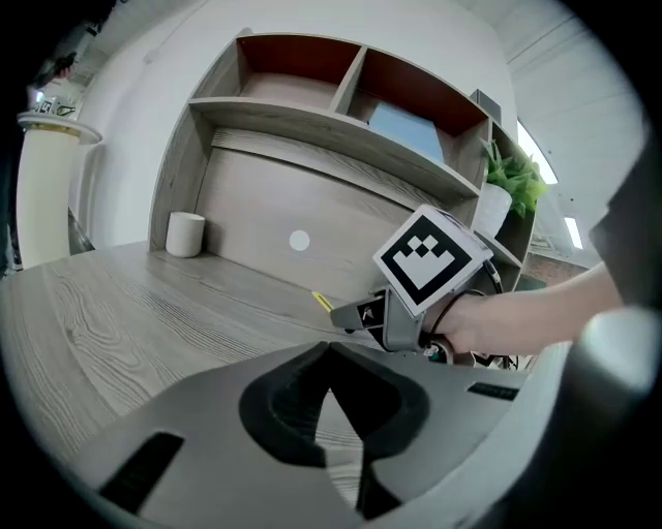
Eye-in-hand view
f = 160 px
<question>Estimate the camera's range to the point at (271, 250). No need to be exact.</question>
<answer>0.37 m</answer>
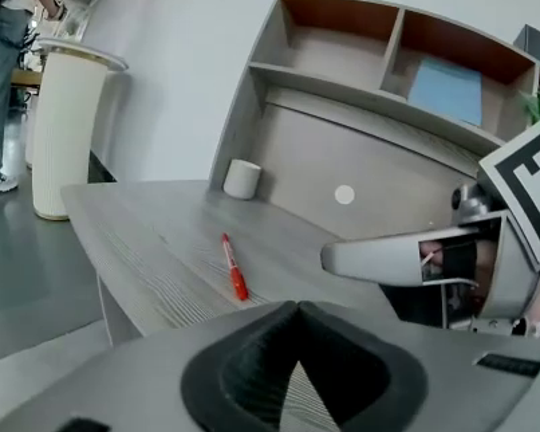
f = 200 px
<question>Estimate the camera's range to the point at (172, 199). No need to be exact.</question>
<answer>0.40 m</answer>
